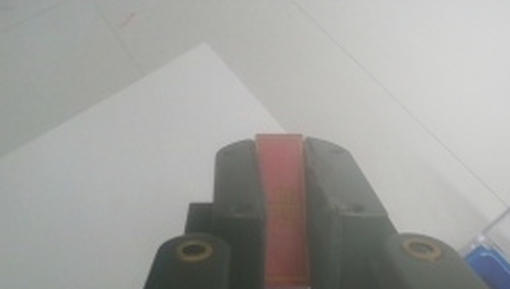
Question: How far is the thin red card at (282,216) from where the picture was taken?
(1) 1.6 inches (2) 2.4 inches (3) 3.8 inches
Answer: 3

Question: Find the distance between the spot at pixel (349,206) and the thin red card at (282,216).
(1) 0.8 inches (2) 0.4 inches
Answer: 1

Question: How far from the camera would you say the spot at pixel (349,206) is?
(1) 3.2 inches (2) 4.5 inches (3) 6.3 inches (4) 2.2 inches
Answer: 1

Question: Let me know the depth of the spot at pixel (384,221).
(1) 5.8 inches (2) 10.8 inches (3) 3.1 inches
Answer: 3

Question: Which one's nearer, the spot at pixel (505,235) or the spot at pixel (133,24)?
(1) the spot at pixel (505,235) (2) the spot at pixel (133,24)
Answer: 1

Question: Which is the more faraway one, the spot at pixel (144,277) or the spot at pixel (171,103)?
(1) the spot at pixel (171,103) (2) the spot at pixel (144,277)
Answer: 1

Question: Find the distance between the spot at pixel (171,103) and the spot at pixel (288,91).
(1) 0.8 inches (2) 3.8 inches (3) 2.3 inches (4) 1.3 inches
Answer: 3

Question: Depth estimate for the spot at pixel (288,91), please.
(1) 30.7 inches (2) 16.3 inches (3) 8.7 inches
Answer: 3

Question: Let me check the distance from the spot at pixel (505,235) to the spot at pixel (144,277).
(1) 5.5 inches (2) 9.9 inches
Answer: 1

